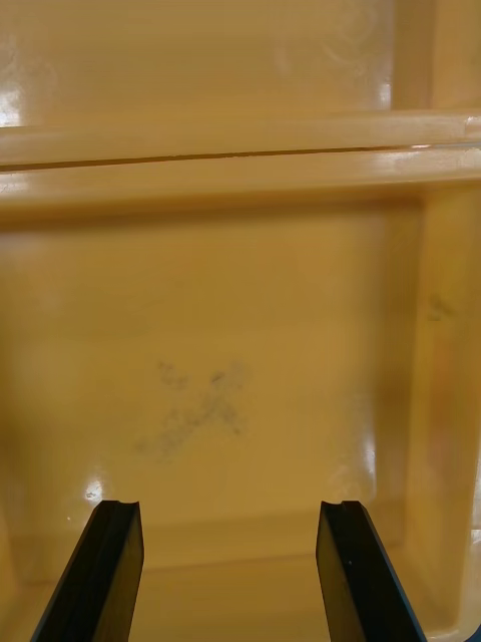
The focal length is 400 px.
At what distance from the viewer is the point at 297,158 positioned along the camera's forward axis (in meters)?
0.176

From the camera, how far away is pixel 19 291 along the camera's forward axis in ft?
0.799

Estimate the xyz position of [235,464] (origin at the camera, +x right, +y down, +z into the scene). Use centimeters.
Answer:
(0.3, 10.3, 28.3)

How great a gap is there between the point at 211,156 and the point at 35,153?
0.247ft

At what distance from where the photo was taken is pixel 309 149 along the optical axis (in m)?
0.175

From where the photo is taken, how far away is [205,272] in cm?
24.9

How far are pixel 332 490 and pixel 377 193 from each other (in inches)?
8.34

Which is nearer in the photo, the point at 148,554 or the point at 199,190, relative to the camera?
the point at 199,190

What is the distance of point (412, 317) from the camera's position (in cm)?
26.5

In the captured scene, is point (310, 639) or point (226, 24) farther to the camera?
point (310, 639)

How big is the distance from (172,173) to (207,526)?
0.818 feet

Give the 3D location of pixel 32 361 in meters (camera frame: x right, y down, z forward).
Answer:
(-0.129, 0.027, 0.255)

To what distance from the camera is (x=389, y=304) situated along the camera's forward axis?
26.2cm

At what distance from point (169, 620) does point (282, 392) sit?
175 millimetres

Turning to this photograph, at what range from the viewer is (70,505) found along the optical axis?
0.282 metres

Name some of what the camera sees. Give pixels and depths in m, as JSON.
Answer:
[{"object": "orange-looking bin", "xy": [241, 331], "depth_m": 0.260}]

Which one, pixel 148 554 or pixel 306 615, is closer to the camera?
pixel 306 615

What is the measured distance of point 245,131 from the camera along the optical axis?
0.561 feet
